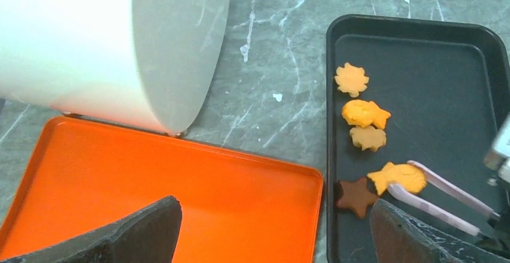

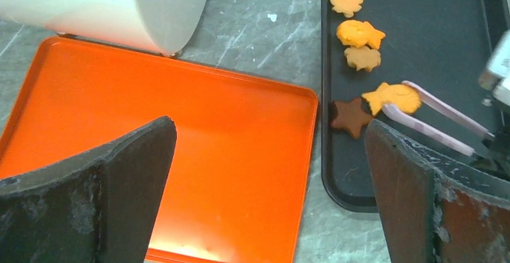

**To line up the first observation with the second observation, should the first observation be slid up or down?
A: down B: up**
B

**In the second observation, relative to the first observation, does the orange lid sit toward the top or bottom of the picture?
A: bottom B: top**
B

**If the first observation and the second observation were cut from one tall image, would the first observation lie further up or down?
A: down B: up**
B

